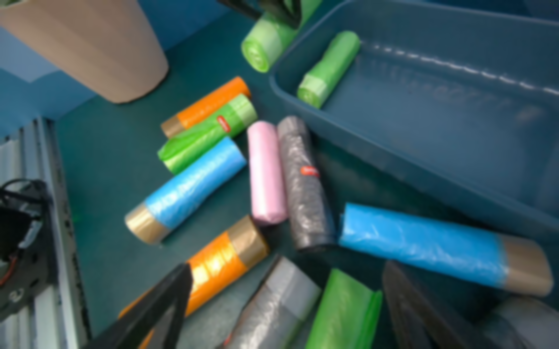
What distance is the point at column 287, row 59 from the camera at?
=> about 0.288 metres
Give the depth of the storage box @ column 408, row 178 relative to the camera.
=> about 0.210 metres
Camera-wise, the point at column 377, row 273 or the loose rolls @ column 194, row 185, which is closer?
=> the point at column 377, row 273
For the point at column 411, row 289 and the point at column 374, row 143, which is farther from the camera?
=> the point at column 374, row 143
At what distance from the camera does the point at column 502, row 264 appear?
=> about 0.154 metres
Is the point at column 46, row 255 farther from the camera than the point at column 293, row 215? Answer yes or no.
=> yes
